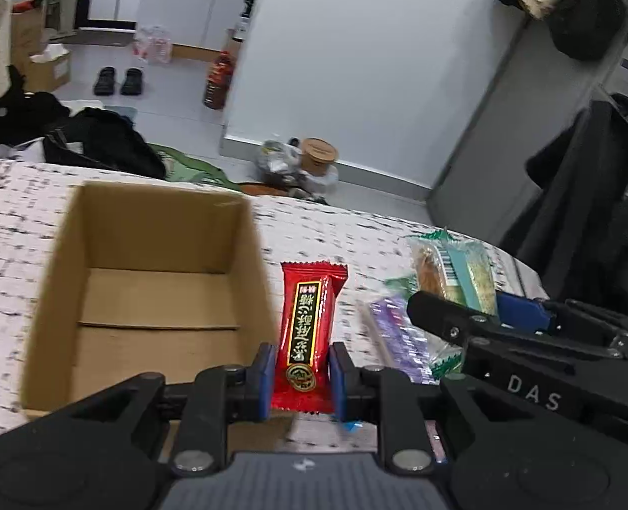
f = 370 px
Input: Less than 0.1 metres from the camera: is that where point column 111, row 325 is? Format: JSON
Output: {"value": false}
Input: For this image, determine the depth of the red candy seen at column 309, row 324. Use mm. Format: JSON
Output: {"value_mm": 150}
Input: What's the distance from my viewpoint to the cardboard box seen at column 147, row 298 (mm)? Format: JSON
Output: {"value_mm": 315}
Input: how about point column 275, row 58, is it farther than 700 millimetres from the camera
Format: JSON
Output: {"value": true}
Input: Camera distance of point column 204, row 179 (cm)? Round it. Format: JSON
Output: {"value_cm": 124}
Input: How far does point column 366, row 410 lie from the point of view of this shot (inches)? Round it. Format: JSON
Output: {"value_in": 4}
